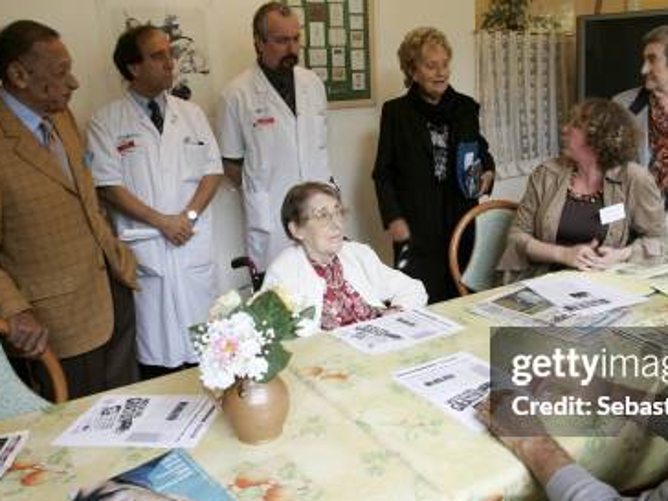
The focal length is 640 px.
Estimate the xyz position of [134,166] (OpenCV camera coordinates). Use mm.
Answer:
(-777, -332, 2622)

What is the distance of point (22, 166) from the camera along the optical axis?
1943 mm

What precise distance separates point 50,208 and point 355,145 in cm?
179

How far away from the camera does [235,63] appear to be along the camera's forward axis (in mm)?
3084

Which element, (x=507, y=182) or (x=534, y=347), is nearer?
(x=534, y=347)

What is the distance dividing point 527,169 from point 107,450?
11.5 ft

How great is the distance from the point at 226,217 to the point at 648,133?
1980mm

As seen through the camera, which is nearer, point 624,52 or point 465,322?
point 465,322

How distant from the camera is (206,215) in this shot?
9.24 ft

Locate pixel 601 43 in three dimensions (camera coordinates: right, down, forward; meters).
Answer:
(1.70, -1.32, 3.98)

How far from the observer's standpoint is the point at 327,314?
6.43 ft

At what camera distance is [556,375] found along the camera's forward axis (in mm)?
1338

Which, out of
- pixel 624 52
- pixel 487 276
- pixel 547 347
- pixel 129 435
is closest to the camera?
pixel 129 435

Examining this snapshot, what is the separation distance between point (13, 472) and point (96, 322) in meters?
1.03

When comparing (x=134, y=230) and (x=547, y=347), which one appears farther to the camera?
(x=134, y=230)

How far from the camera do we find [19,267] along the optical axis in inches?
78.7

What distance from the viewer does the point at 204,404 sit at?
4.44ft

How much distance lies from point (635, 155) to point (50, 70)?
1.92 m

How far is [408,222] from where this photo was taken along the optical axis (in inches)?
118

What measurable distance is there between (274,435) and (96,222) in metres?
1.25

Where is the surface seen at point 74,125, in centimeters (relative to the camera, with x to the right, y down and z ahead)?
(-86, -42, 225)

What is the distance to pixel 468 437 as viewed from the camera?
1144 millimetres

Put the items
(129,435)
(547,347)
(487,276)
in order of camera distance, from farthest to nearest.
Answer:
(487,276), (547,347), (129,435)
